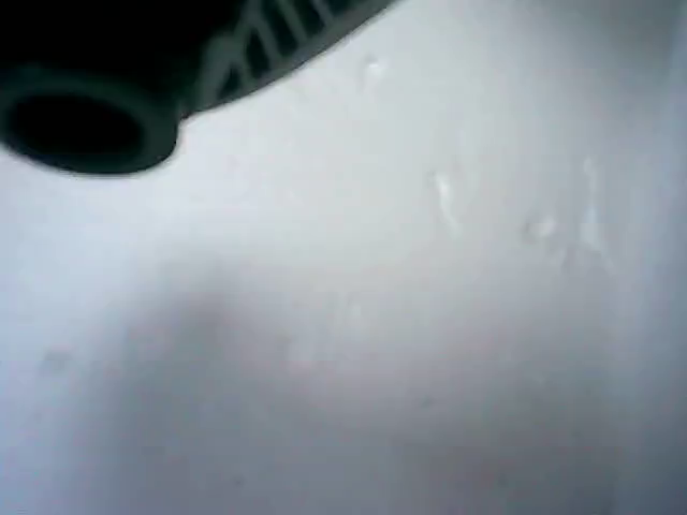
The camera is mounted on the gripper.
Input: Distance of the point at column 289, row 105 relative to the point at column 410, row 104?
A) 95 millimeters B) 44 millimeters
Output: B
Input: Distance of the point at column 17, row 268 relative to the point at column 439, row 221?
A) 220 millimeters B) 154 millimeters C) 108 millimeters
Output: B
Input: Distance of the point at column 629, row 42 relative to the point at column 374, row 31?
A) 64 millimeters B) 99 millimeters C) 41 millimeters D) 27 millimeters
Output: B
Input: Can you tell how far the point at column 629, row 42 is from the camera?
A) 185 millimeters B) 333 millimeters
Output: A
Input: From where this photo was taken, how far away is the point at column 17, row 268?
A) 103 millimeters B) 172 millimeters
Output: B
